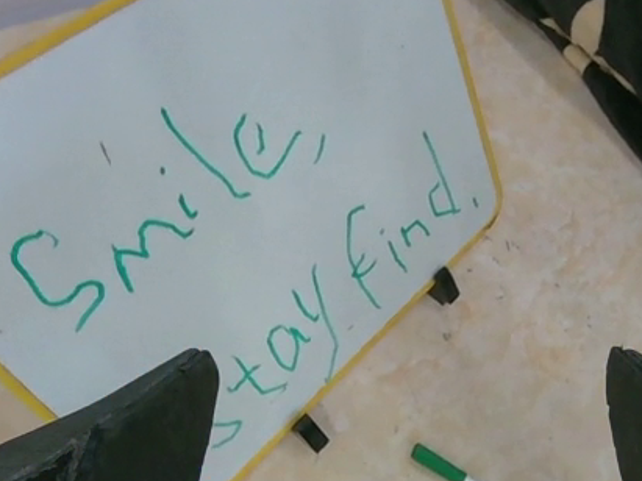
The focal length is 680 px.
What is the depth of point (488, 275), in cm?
56.9
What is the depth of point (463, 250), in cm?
54.1
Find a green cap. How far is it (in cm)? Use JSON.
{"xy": [424, 455], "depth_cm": 48.4}
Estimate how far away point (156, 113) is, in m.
0.336
